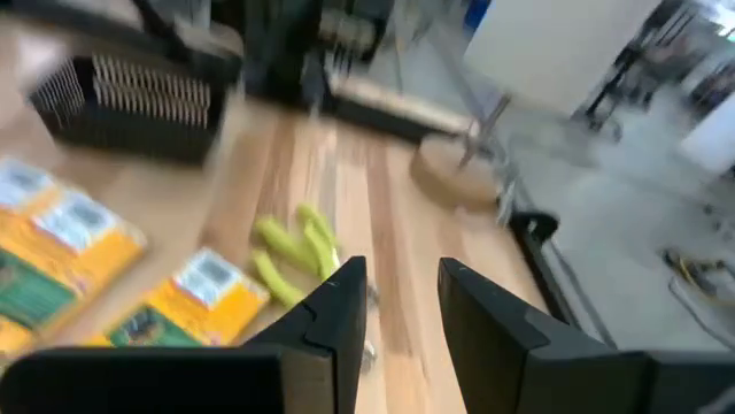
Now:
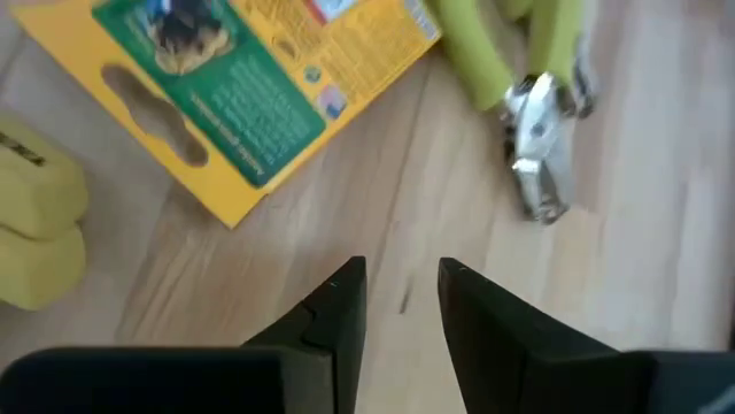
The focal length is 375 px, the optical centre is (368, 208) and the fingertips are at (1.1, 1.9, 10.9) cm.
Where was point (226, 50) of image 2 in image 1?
[160, 332]
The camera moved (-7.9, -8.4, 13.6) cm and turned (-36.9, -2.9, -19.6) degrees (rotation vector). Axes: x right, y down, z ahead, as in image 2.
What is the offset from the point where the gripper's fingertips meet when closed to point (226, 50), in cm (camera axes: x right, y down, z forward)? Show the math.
Match in image 1: (160, 332)
Lens distortion: small
Corrected for the turn = (160, 332) rotated by (36.9, 2.9, 19.6) degrees = (186, 8)
Parallax in y = 8 - 50 = -42 px
Pixels from centre = 8 - 208 = -200 px
Depth = (focal length · move down - pixels from centre · move ahead) / parallax = (375 · (-8.4) - (-200) · 13.6) / (-42) = (-3150 - (-2720)) / (-42) = -430 / (-42) = 10.2 cm
Right of the camera = (x - centre x) · depth / focal length = (226 - 368) · 10.2 / 375 = -3.9 cm
Down from the camera = (y - centre y) · depth / focal length = (50 - 208) · 10.2 / 375 = -4.3 cm
From the fingertips = (right, down, depth) - fingertips = (-3.9, -4.3, 10.2) - (1.1, 1.9, 10.9) = (-5.0, -6.2, -0.7) cm
Between the fingers? no
